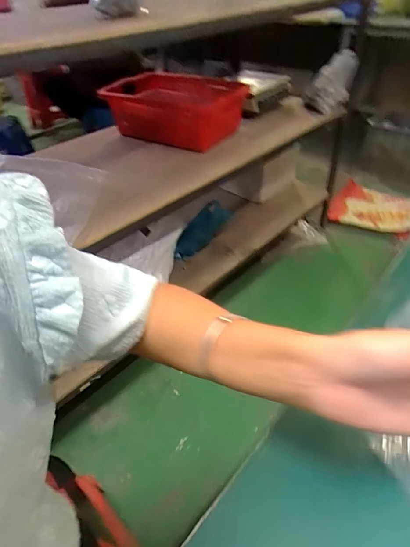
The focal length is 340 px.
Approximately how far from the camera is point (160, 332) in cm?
31.4

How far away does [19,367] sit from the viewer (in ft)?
0.83

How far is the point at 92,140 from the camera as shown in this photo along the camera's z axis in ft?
4.65

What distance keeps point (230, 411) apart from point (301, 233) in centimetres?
94.6

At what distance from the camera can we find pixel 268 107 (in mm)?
1325

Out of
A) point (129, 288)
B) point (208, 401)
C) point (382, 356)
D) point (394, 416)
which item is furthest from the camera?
point (208, 401)

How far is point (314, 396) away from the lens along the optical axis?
22.1 cm

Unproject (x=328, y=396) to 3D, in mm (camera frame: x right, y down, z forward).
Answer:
(78, 78, 217)

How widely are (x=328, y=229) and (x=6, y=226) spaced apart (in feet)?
5.54

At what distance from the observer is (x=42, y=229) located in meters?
0.23

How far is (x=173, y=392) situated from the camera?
44.71 inches

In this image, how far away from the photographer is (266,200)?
162.7 centimetres

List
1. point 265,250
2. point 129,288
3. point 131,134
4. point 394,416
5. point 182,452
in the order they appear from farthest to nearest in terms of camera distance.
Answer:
1. point 265,250
2. point 131,134
3. point 182,452
4. point 129,288
5. point 394,416

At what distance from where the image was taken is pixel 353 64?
126.4 cm

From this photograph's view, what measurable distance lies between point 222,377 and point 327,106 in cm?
135.0

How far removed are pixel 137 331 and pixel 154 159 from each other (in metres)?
1.06

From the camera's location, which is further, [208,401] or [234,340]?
[208,401]

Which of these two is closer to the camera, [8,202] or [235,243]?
[8,202]

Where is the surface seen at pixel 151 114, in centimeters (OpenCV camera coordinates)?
(-18.3, -54.5, 117.9)

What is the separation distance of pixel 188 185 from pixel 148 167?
0.20m

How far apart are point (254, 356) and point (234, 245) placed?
1.11 meters

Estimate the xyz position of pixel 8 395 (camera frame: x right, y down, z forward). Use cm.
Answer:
(-14.2, 8.9, 24.8)

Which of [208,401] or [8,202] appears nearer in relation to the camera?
[8,202]
